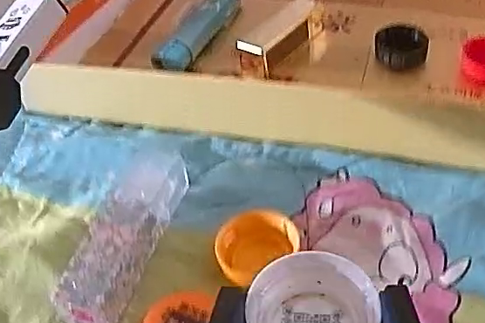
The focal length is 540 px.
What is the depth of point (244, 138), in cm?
25.5
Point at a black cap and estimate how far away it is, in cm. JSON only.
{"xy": [403, 49], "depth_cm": 28.7}
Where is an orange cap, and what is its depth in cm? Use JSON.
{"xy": [255, 243], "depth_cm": 20.1}
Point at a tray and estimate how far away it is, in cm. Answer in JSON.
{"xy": [305, 139], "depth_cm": 24.5}
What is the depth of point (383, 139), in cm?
23.5
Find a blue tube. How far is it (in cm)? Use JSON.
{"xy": [196, 30], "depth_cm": 31.0}
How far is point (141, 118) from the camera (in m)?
0.262
